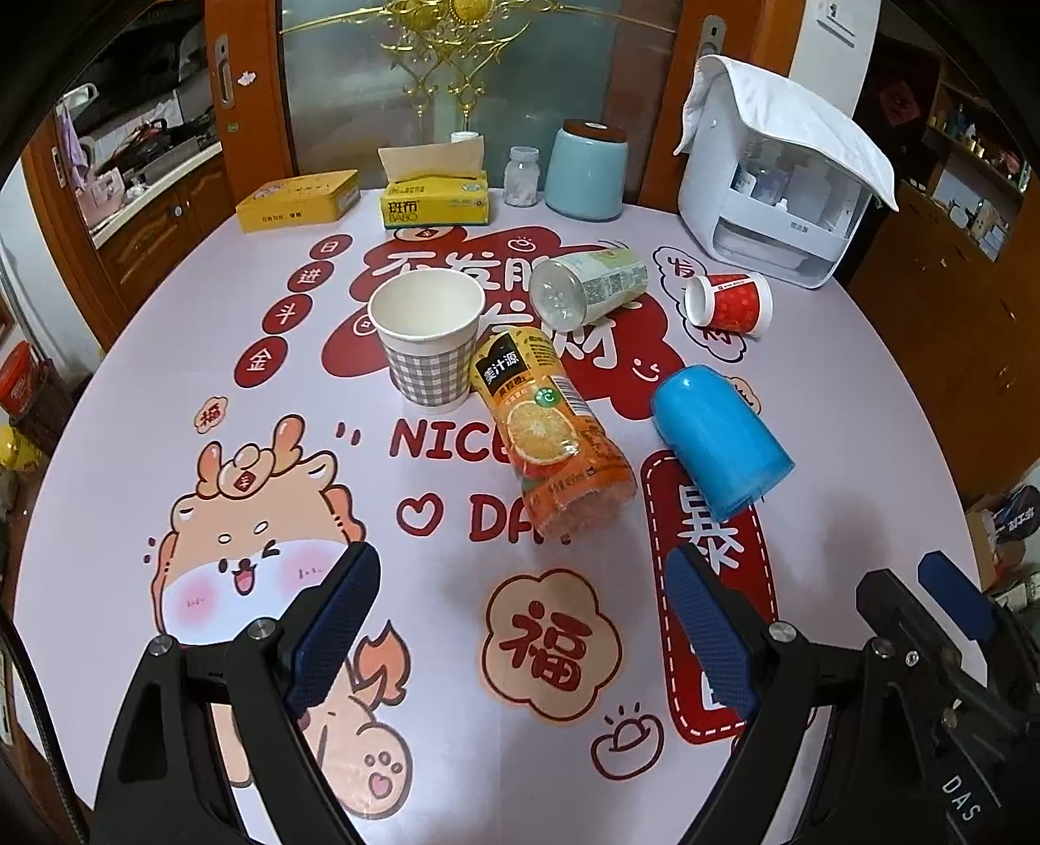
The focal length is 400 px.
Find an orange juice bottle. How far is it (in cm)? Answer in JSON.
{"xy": [576, 480], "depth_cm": 20.1}
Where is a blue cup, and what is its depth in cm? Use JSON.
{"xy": [720, 441], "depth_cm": 23.2}
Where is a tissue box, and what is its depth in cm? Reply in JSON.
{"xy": [319, 197], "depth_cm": 42.4}
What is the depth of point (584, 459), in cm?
20.4
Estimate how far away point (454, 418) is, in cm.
28.7
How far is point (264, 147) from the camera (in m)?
0.436
